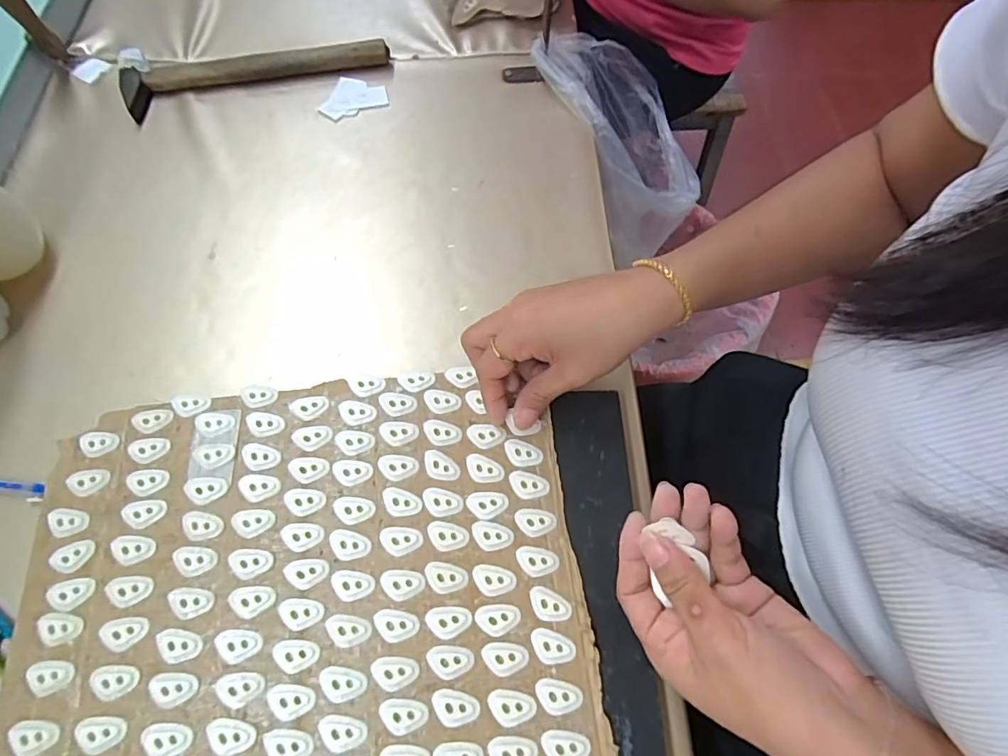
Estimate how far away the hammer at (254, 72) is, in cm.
52.9
